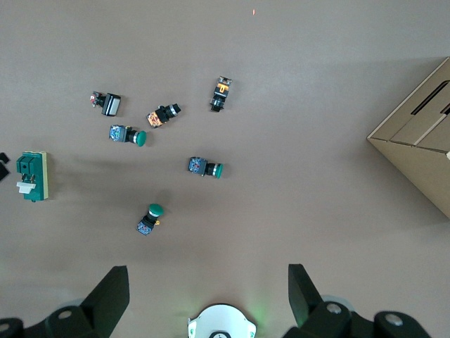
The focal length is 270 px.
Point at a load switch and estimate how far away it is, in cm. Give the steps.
Location: (33, 177)
Edges: (32, 152), (32, 201)
Apparent span = 201 − 152 = 49 px
Physical span ≈ 12.3 cm
Depth = focal length × physical span / apparent span = 270 × 12.3 / 49 = 67.8 cm
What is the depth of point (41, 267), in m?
0.750
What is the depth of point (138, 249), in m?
0.728
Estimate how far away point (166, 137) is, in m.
0.660
